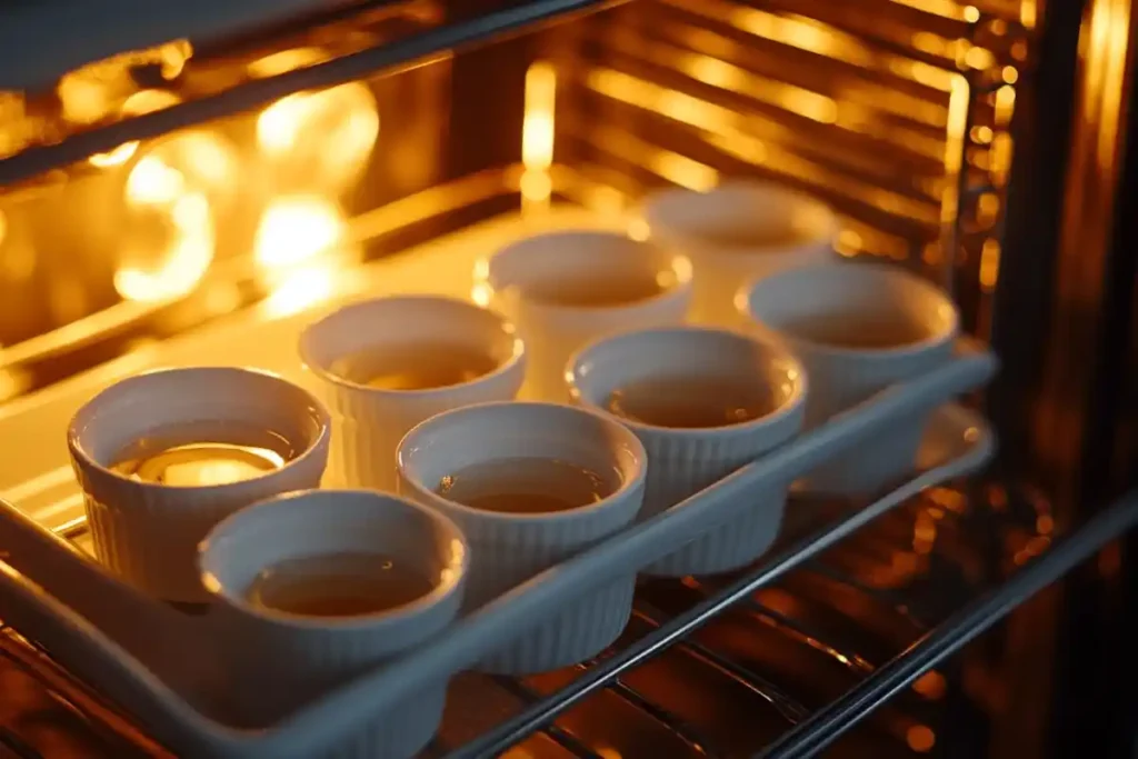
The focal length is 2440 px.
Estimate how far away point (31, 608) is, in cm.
72.5
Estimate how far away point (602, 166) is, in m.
1.110
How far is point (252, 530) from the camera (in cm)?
73.4
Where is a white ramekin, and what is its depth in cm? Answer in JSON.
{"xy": [533, 530], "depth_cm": 74.2}
